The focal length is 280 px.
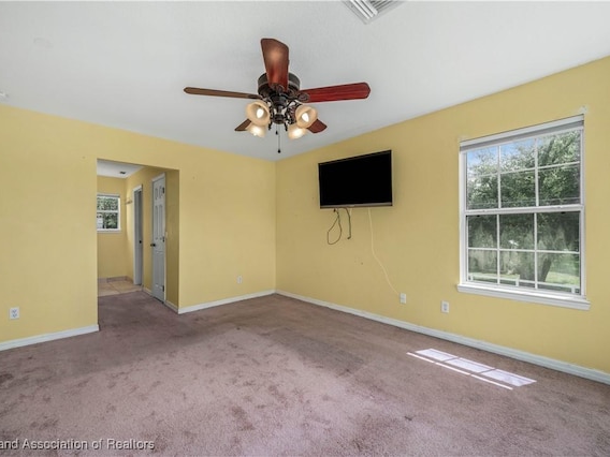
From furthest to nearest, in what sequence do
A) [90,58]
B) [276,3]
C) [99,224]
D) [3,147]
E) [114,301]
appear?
1. [99,224]
2. [114,301]
3. [3,147]
4. [90,58]
5. [276,3]

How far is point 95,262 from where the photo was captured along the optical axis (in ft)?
11.4

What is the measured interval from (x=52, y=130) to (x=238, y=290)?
3306mm

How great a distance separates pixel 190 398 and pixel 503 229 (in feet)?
10.5

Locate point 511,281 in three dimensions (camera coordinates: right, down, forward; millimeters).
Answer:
(2058, 530, 2809)

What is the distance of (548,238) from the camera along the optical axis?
258cm

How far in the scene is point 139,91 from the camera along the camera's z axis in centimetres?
264

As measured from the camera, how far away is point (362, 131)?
385 centimetres

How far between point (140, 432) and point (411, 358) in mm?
2264

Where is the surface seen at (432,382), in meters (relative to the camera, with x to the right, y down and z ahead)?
(1.04, 1.26, 2.29)

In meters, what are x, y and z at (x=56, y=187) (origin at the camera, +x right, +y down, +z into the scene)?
(-2.86, -0.47, 3.21)

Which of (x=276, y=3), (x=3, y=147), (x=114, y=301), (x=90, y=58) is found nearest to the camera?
(x=276, y=3)

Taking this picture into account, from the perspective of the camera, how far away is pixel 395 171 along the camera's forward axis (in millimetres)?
3595

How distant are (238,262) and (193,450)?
3.47 meters

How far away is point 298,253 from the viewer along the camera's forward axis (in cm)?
502

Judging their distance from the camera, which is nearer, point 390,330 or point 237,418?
point 237,418

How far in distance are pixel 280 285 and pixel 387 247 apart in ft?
7.98

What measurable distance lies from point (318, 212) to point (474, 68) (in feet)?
9.13

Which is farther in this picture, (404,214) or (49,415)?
(404,214)

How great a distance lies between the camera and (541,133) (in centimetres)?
257

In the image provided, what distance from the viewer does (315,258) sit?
15.4 ft

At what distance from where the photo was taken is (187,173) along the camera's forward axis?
4.31 metres

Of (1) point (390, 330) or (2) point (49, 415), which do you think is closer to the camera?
(2) point (49, 415)
